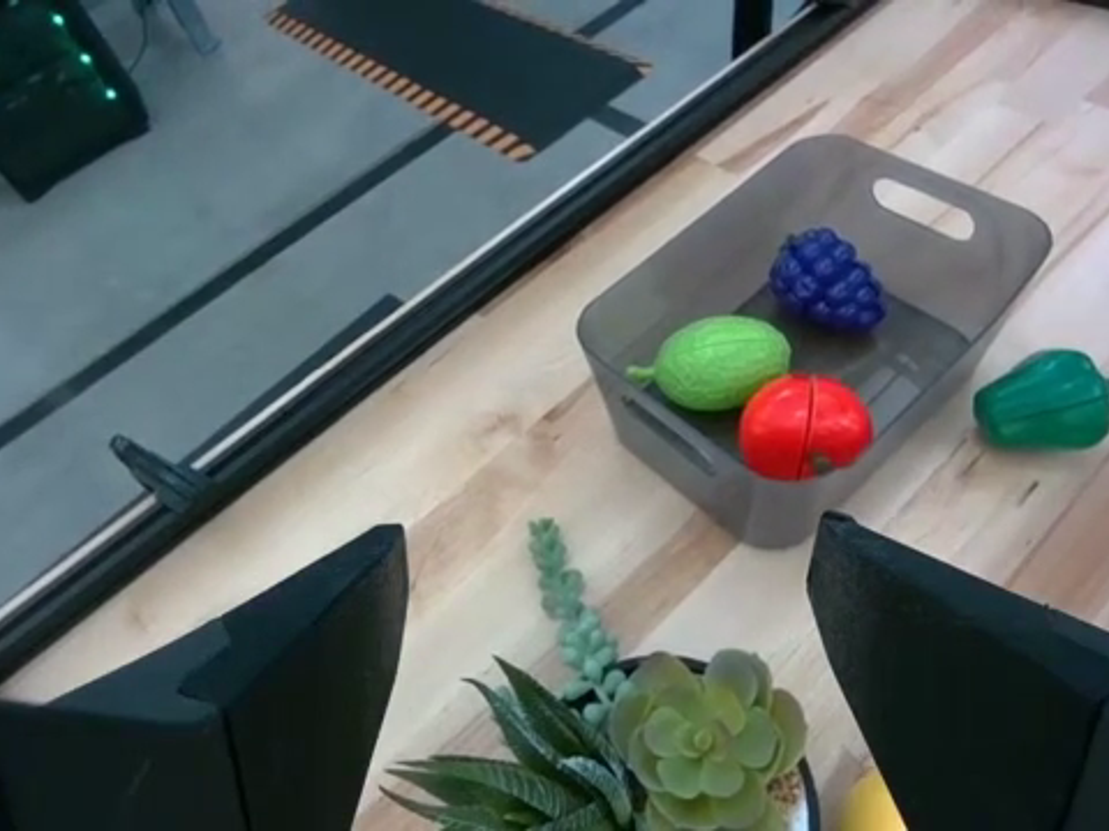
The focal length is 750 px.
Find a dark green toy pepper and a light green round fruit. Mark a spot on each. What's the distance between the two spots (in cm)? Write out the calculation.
Dark green toy pepper: pixel (1047, 400), depth ≈ 33.6 cm
Light green round fruit: pixel (724, 363), depth ≈ 37.4 cm
Gap in the image plane ≈ 13.9 cm
Depth gap = 37.4 − 33.6 = 3.8 cm
Distance = √(gap in the image plane² + depth gap²) = √(13.9² + 3.8²) = 14.4 cm
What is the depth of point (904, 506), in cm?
36.1
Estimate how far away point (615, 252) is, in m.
0.497
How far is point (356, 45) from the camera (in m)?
2.502
